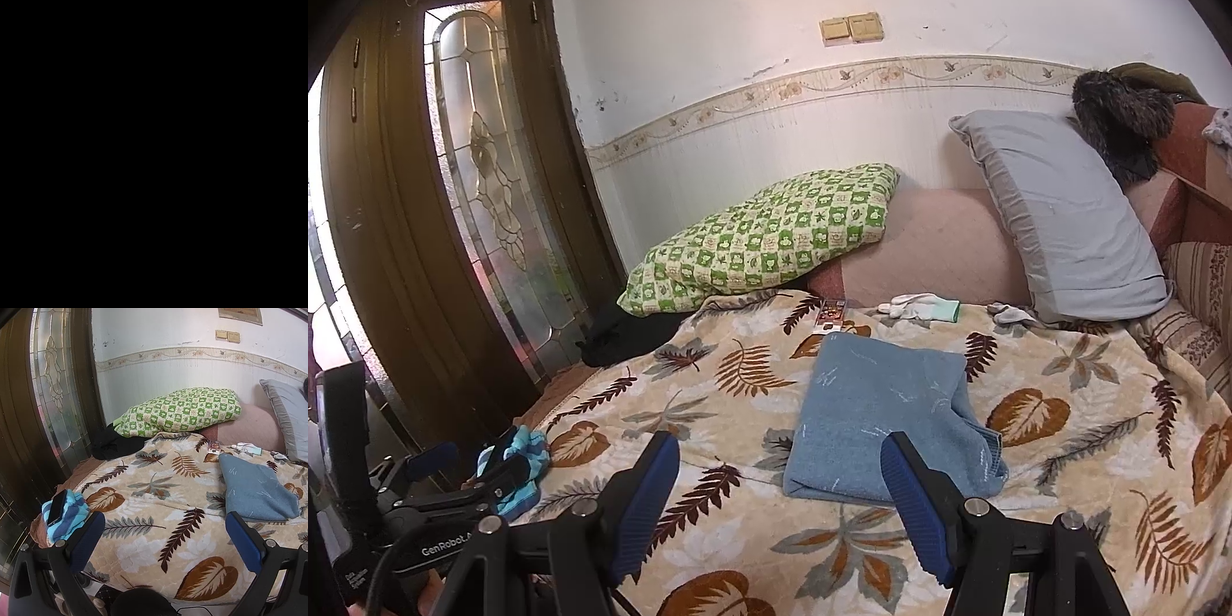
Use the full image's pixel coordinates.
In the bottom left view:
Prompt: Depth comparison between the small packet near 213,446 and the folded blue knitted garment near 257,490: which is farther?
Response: It's the small packet.

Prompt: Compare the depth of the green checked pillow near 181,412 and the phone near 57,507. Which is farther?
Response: Looks like the green checked pillow.

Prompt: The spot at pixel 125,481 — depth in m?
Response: About 0.547 m.

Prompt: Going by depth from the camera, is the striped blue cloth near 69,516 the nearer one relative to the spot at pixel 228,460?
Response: Yep

